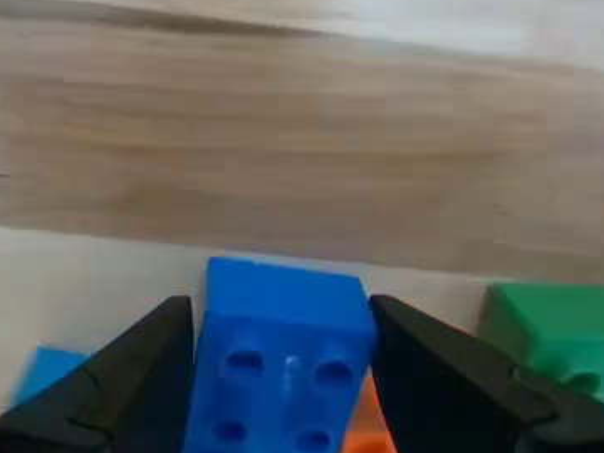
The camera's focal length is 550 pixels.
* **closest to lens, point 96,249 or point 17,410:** Point 17,410.
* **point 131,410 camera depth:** 6.3 cm.
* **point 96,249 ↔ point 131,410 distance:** 5.3 cm.
